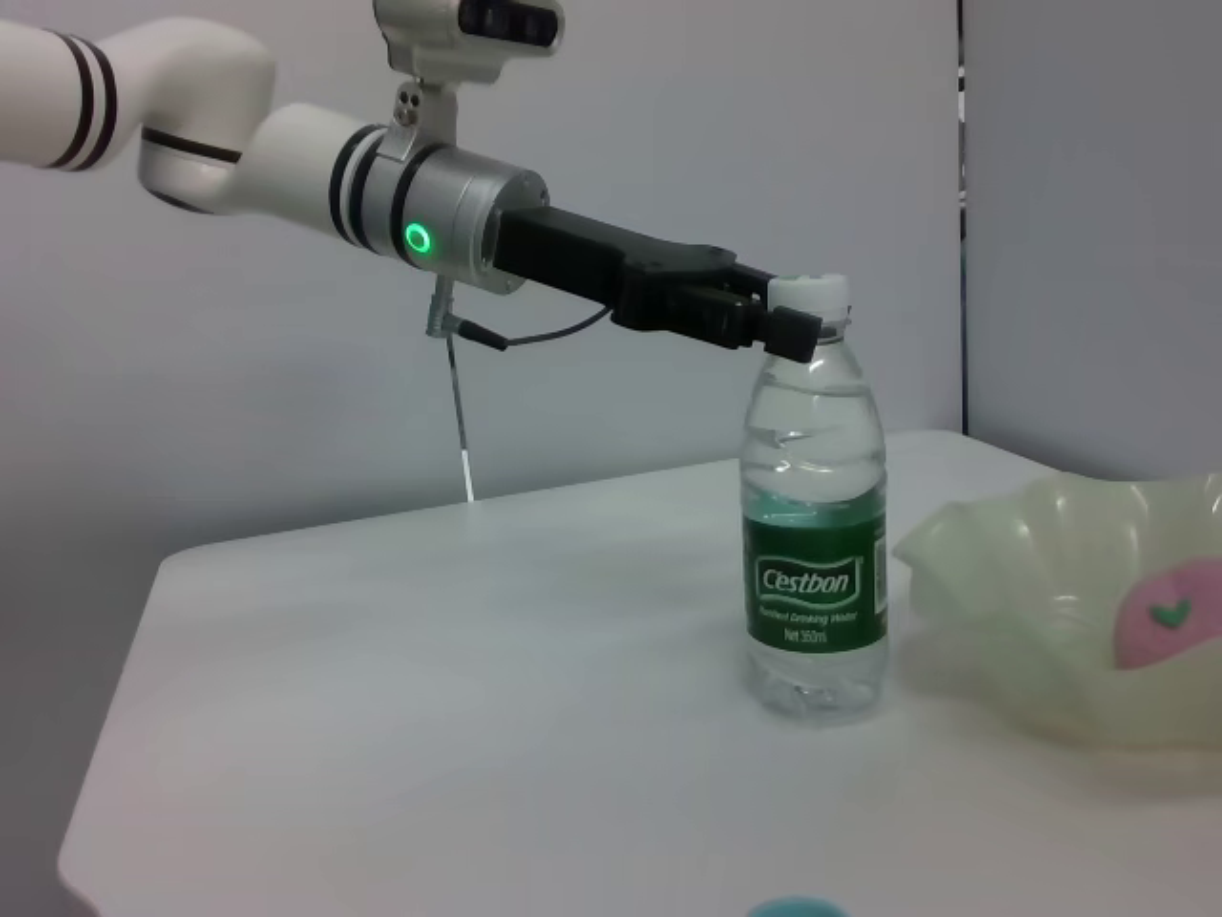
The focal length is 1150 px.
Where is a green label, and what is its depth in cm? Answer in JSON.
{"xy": [816, 581], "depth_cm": 45.7}
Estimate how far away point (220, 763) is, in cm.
50.1
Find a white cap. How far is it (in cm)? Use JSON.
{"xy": [821, 297], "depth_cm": 44.0}
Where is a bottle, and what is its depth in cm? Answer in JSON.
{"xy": [812, 463], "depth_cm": 45.0}
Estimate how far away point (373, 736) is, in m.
0.513
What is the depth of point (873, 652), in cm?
47.1
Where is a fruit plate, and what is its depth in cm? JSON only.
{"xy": [1024, 574], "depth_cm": 55.5}
